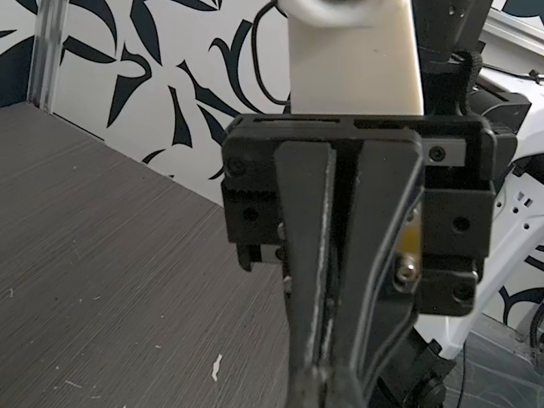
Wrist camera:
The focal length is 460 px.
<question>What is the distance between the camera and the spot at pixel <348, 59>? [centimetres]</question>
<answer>Somewhere near 14.8 cm.</answer>
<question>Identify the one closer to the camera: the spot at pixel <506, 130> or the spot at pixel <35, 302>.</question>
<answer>Closer: the spot at pixel <506, 130></answer>
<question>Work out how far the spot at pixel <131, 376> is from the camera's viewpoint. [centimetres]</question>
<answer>Its depth is about 54.0 cm.</answer>
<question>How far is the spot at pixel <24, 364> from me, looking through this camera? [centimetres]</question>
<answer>That's 51.8 cm.</answer>
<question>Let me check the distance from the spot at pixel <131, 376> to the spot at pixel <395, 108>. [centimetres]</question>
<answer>Around 46.9 cm, point to point.</answer>
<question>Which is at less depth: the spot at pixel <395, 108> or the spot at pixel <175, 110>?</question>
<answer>The nearer one is the spot at pixel <395, 108>.</answer>
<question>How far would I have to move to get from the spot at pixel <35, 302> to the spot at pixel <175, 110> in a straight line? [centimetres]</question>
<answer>It comes to 41.4 cm.</answer>
